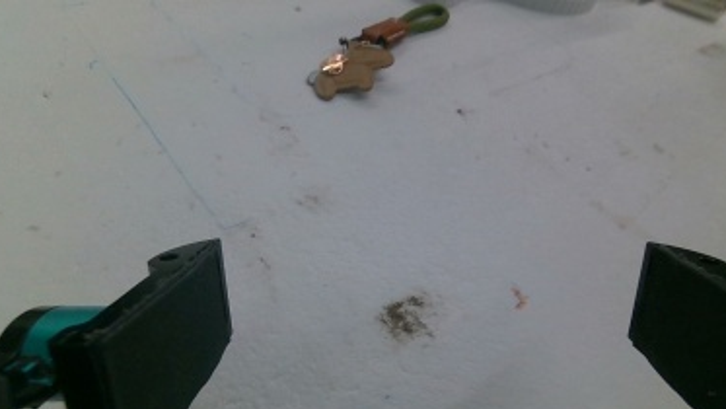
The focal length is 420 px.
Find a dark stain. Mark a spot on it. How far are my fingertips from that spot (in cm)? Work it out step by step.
Where the fingertips would meet: at (423, 261), depth: about 11.4 cm
Dark stain: at (399, 316), depth: about 17.8 cm
Ahead = object depth - fingertip depth = 17.8 - 11.4 = 6.4 cm
Right of the fingertips: about -0.4 cm
Down from the fingertips: about 2.7 cm
Distance = sqrt(ahead^2 + right^2 + down^2) = sqrt(6.4^2 + (-0.4)^2 + 2.7^2) = 7.0 cm
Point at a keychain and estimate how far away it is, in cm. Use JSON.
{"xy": [345, 73], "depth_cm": 26.7}
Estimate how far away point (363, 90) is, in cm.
27.5
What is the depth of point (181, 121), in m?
0.224
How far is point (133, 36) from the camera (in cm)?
26.3
